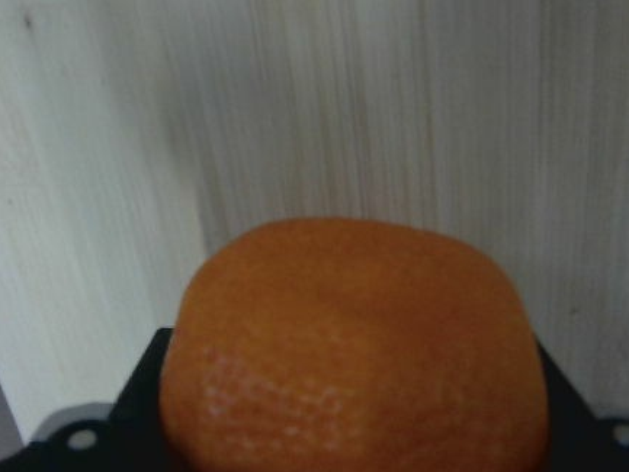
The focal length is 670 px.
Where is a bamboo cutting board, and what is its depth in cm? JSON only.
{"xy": [462, 29], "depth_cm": 13.6}
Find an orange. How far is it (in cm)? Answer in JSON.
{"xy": [346, 352], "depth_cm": 10.6}
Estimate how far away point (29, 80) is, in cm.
15.7
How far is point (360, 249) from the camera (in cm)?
12.7
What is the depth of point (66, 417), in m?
0.195
